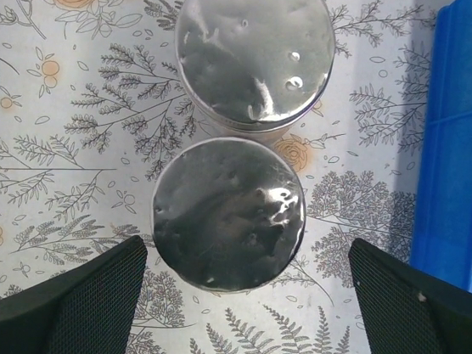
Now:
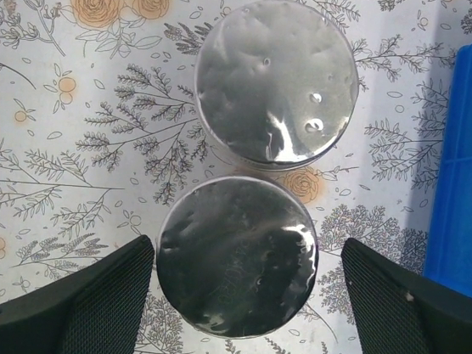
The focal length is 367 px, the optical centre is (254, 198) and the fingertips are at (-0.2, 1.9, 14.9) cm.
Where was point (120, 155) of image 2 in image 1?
[109, 136]
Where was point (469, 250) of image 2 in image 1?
[455, 208]
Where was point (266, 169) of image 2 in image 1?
[251, 130]
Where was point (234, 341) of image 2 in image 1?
[234, 310]
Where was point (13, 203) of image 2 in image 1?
[6, 190]
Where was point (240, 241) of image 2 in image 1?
[230, 200]
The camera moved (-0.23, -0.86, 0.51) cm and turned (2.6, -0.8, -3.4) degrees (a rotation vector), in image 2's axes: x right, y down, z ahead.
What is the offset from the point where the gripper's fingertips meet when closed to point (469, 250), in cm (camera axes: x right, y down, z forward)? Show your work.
Same point in image 1: (455, 208)
Lens distortion: small, but the shift is too small to rely on once the turn is undone
Depth by eye ≈ 21.8 cm
Right of the camera ≈ 12.9 cm
Down from the camera ≈ 3.2 cm
From the fingertips = (right, down, depth) − fingertips = (12.9, 3.2, 21.8) − (-0.2, 1.9, 14.9) = (13.1, 1.3, 6.9) cm
Would the fingertips close on that exact spot? no
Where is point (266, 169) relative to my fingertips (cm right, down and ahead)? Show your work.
Same point in image 1: (251, 130)
Lens distortion: small
Corrected for the turn = (251, 130) rotated by (-2.6, 0.8, 3.4) degrees = (260, 147)
Shift in y = 147 − 169 = -22 px
Pixels from centre = 147 − 198 = -51 px
Depth = (focal length × move down − pixels from centre × move ahead) / shift = (367 × (-0.86) − (-51) × 0.51) / (-22) = (-315.62 − (-26.01)) / (-22) = -289.61 / (-22) = 13.2 cm
Right of the camera = (x − centre x) × depth / focal length = (266 − 254) × 13.2 / 367 = 0.4 cm
Down from the camera = (y − centre y) × depth / focal length = (169 − 198) × 13.2 / 367 = -1.0 cm
From the fingertips = (right, down, depth) − fingertips = (0.4, -1.0, 13.2) − (-0.2, 1.9, 14.9) = (0.6, -2.9, -1.7) cm
Would the fingertips close on that exact spot? no
